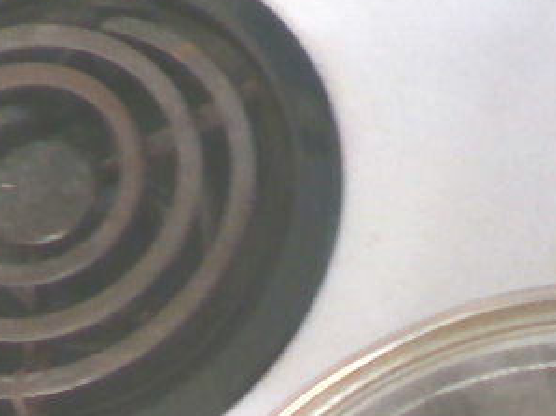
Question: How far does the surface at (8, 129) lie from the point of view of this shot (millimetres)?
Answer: 372 millimetres

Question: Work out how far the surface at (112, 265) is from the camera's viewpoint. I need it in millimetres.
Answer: 348 millimetres

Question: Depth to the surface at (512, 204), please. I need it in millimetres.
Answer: 337 millimetres

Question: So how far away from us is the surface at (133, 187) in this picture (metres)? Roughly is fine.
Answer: 0.35 metres

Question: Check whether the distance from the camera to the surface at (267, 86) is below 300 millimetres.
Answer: no

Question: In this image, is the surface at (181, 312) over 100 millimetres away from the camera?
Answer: yes

